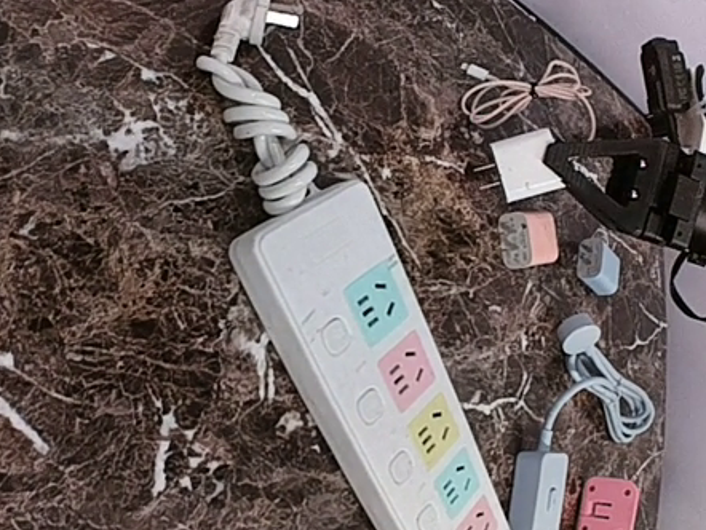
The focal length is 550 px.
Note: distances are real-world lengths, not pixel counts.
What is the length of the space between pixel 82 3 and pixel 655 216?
1.150 feet

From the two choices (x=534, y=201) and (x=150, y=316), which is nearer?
(x=150, y=316)

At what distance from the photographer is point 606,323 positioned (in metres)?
0.528

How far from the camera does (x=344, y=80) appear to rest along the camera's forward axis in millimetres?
322

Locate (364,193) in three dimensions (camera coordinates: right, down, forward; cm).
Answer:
(0.6, -3.6, 28.0)

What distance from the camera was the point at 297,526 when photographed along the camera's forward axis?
0.876 ft

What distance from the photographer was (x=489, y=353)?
387 millimetres

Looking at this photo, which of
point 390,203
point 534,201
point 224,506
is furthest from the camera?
point 534,201

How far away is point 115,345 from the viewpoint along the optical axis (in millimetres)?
219

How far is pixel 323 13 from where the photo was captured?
0.317m

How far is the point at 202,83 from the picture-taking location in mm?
259

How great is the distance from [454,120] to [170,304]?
251mm

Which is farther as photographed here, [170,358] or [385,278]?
[385,278]

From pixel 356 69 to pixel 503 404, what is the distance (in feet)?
0.857

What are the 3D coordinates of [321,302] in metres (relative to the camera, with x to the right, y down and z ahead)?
(-0.015, 0.018, 0.256)

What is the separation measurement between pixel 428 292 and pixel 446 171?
0.088 m

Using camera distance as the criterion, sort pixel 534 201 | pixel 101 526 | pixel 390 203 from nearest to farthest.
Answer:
pixel 101 526 < pixel 390 203 < pixel 534 201

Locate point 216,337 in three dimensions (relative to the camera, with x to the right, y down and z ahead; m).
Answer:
(-0.064, 0.034, 0.252)

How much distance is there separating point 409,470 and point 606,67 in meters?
0.594

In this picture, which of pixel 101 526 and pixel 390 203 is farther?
pixel 390 203

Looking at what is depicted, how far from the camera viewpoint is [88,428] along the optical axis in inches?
8.12

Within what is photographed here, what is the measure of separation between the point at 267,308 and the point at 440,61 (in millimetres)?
242

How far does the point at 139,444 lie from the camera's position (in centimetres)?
22.0
